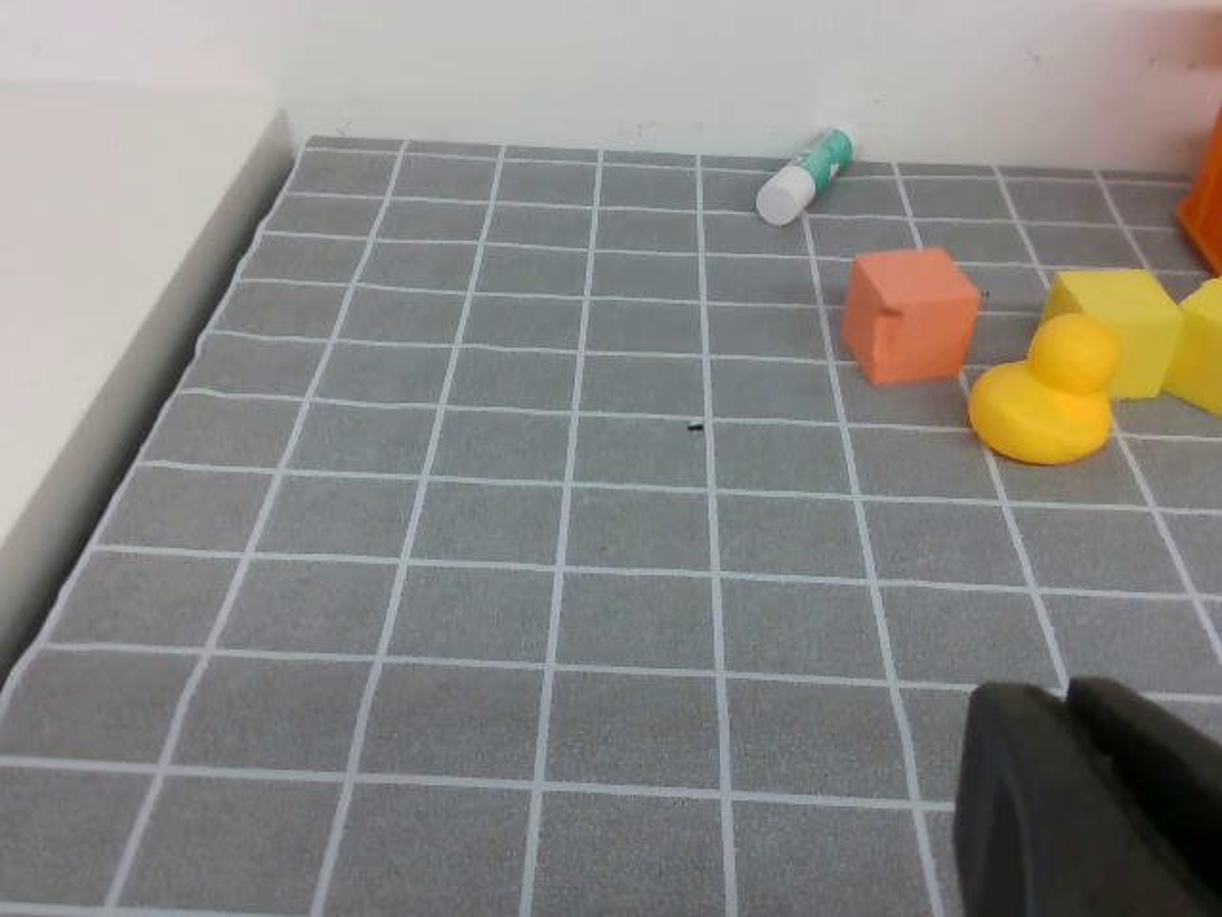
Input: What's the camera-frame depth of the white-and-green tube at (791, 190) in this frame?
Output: 22.4 inches.
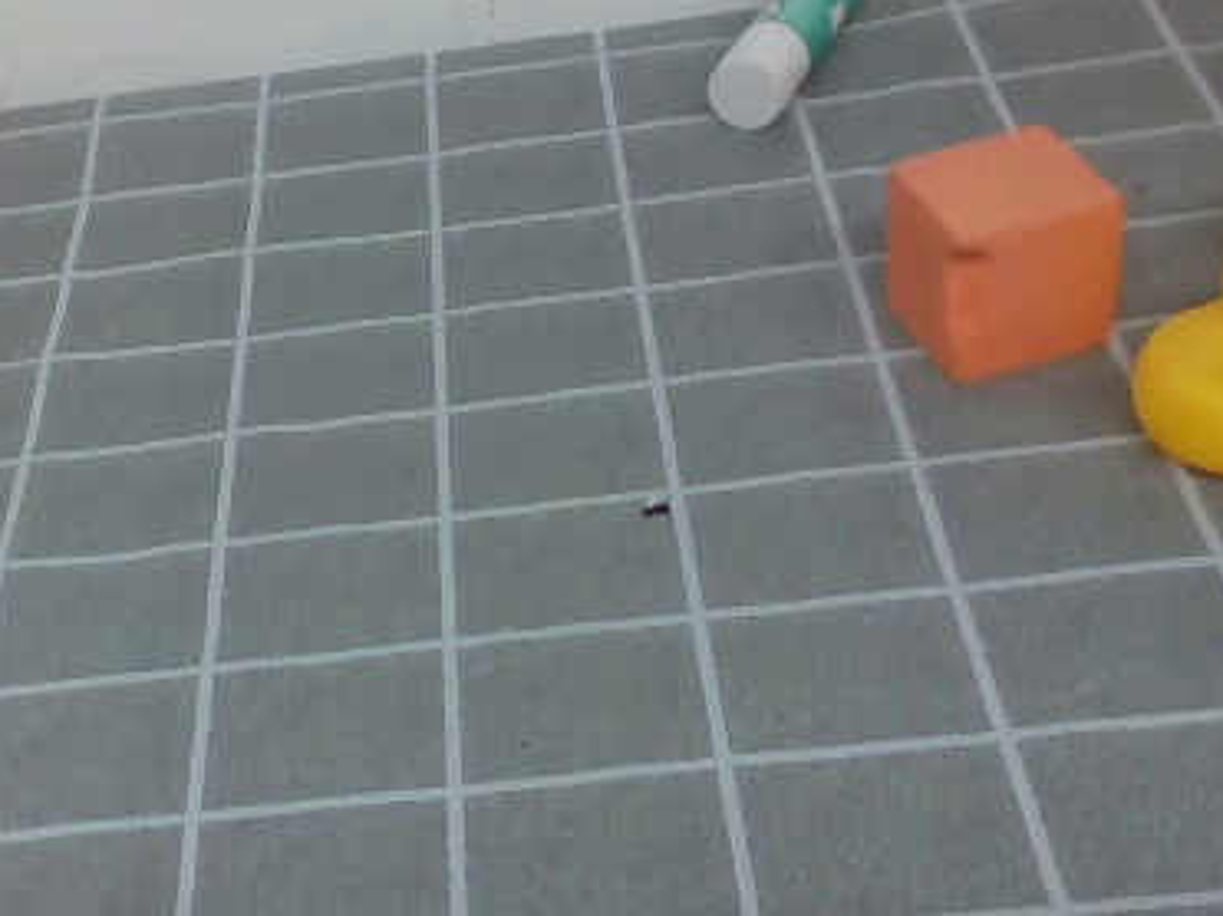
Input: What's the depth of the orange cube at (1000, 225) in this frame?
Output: 17.1 inches.
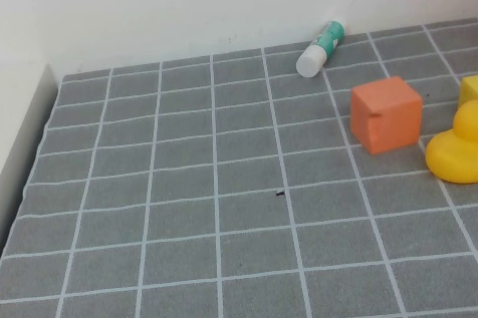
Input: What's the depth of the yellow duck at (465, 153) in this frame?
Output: 16.0 inches.
